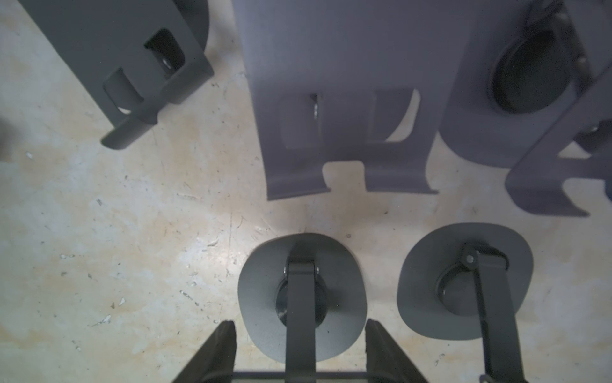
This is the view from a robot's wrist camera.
Q1. What's the distance to pixel (x=227, y=227) from the camera position?
A1. Approx. 13.7cm

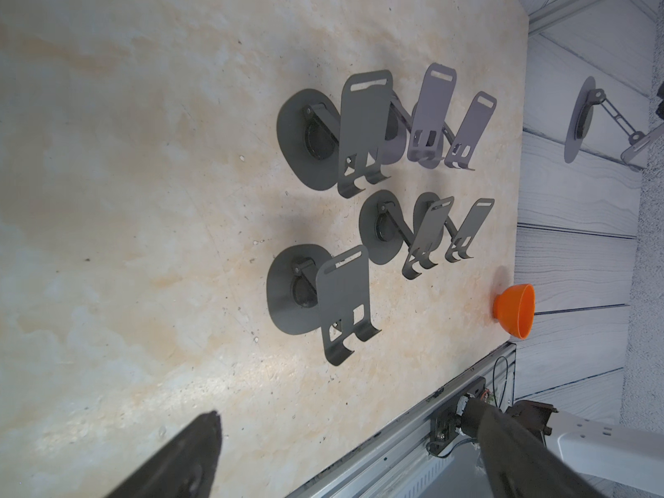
Q2. What's the distance to pixel (x=527, y=108) from the camera position?
A2. Approx. 65.7cm

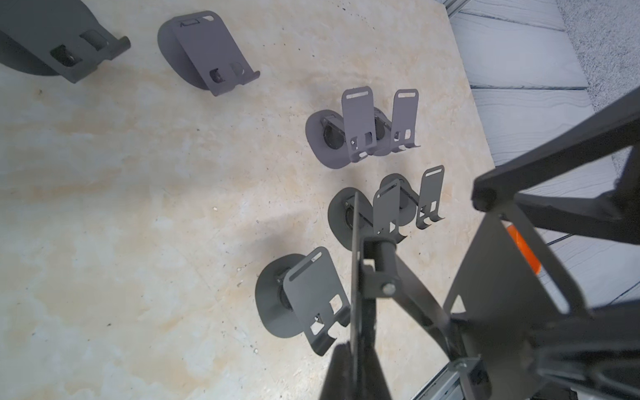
Q3. What's the distance to pixel (x=597, y=21) from the camera position?
A3. Approx. 50.1cm

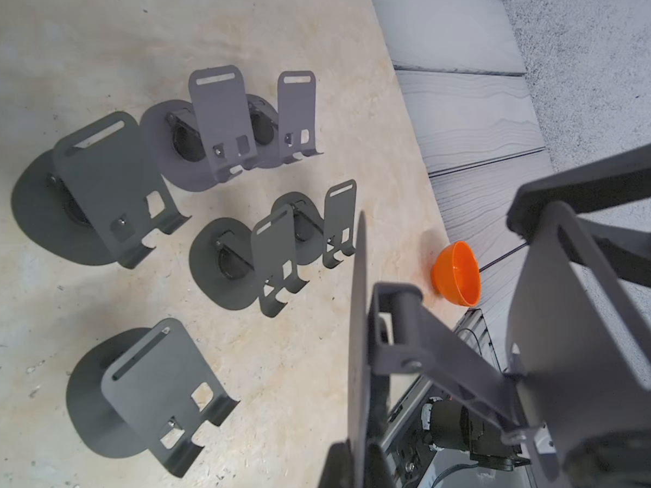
Q4. What's the distance to pixel (x=148, y=280) from the camera position?
A4. Approx. 29.8cm

